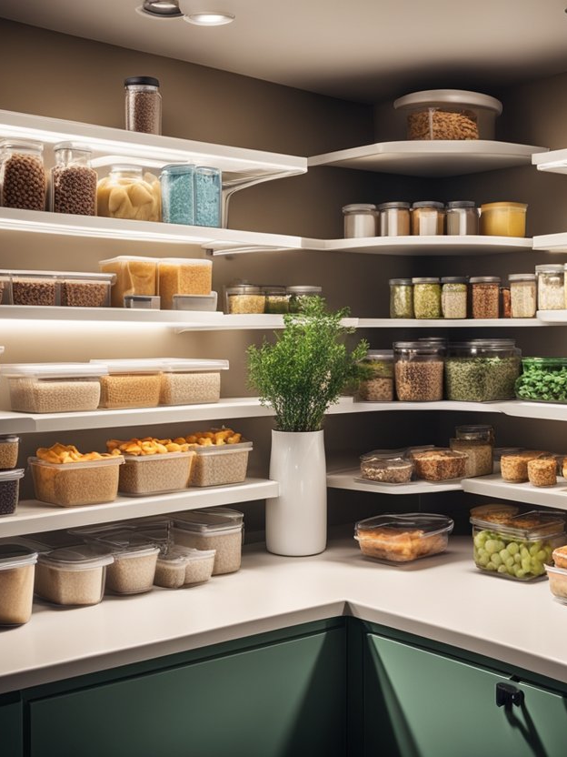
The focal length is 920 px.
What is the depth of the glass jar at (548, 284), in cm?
303.9
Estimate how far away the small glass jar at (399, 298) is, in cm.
339.5
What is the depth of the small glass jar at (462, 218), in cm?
326.8
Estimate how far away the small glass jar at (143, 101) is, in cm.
276.2
